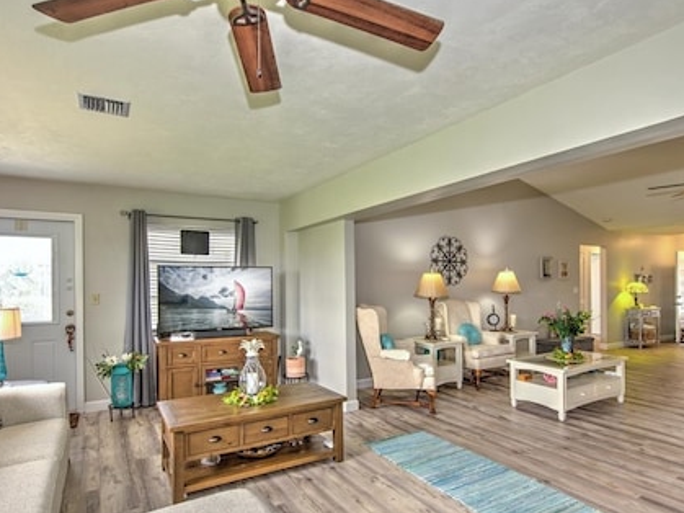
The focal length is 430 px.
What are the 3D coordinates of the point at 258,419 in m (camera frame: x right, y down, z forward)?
(-0.56, 1.12, 2.91)

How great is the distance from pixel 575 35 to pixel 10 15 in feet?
8.13

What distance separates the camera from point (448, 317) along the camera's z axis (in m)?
6.07

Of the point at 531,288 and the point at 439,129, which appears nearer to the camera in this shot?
the point at 439,129

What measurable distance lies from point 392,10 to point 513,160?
1.54m

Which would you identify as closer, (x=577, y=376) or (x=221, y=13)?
(x=221, y=13)

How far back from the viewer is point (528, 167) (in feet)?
8.88

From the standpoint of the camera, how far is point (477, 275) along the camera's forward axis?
6787mm

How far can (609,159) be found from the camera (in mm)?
5707

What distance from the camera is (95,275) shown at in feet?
16.2

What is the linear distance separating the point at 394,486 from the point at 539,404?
240cm

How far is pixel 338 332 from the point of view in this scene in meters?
4.84

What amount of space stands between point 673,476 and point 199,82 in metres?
4.02

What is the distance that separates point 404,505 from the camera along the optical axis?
258 cm

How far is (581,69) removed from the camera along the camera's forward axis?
232cm

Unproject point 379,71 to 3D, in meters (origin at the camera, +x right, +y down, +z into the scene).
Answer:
(0.21, -0.98, 2.38)

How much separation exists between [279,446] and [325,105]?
2491 millimetres

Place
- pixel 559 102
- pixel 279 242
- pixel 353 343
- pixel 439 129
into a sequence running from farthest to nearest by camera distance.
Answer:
pixel 279 242, pixel 353 343, pixel 439 129, pixel 559 102

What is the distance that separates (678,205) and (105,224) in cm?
831

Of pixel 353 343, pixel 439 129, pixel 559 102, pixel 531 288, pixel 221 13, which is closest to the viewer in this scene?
pixel 221 13

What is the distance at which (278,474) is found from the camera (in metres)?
3.05

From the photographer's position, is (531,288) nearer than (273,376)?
No

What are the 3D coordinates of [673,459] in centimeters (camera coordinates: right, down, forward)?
(254, 156, 308)
